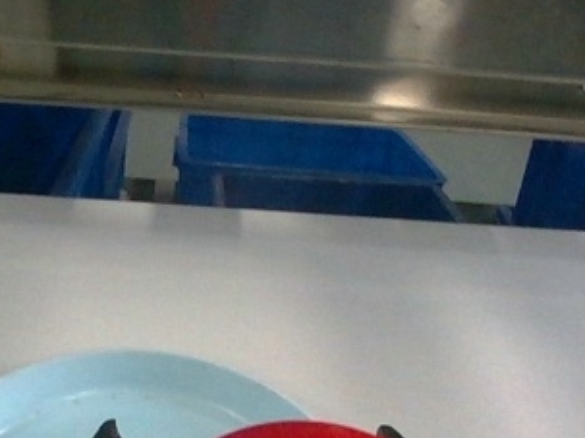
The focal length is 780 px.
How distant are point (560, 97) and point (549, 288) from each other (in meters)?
0.113

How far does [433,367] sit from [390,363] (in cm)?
2.2

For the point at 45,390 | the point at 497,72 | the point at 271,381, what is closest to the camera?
the point at 45,390

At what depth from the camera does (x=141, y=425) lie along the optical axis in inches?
12.71

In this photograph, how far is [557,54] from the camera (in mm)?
431

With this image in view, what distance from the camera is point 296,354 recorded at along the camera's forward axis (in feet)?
1.285

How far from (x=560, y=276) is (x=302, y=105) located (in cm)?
19.2

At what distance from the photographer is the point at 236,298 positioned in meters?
0.423

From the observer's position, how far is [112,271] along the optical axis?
0.425 m

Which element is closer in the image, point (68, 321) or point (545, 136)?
point (68, 321)

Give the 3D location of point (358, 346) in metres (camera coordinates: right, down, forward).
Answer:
(0.033, 0.067, 0.406)

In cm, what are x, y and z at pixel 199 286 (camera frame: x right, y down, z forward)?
(-5.2, 3.8, 42.6)

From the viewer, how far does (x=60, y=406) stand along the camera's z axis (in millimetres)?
321

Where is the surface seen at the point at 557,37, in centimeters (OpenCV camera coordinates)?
(13.3, -9.2, 42.5)

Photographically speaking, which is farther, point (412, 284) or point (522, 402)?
point (412, 284)

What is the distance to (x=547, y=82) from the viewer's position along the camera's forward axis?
17.31 inches

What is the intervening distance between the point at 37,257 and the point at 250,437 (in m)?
0.380

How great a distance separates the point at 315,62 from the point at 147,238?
141 mm

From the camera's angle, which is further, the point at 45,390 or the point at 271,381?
the point at 271,381

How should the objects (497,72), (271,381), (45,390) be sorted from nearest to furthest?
(45,390)
(271,381)
(497,72)

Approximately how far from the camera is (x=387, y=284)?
45.8 cm

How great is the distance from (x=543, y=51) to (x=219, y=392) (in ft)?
0.807

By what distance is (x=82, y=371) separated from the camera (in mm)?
328
